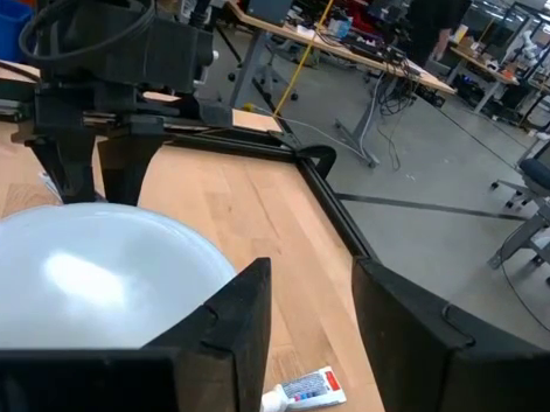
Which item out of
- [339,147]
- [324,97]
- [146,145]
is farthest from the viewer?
[324,97]

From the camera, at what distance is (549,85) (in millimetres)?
4920

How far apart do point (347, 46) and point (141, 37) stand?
2.521m

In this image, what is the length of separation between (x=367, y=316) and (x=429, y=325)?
27 mm

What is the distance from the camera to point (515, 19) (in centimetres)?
477.3

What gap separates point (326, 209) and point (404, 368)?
567 mm

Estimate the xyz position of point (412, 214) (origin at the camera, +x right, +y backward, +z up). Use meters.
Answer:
(0.991, -2.709, -0.059)

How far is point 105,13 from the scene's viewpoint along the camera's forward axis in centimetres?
19.3

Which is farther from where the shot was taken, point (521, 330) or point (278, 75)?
point (278, 75)

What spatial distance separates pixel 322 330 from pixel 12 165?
0.418 m

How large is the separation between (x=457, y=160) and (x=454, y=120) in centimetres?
145.1

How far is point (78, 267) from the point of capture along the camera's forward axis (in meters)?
0.131

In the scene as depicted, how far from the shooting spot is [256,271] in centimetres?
9.3

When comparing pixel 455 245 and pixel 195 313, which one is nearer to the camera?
pixel 195 313

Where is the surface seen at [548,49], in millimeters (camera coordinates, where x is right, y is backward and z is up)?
(3462, -4743, 1981)

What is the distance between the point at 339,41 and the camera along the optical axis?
97.22 inches

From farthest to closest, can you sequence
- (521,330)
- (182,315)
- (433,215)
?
(433,215) → (521,330) → (182,315)

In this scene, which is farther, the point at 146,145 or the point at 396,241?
the point at 396,241

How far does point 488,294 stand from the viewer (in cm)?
227.0

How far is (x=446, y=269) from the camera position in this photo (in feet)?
7.617

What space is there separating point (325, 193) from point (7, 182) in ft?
1.498

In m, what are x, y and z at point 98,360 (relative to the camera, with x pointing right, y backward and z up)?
(-0.016, -0.034, -0.014)

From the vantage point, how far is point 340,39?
8.241 feet
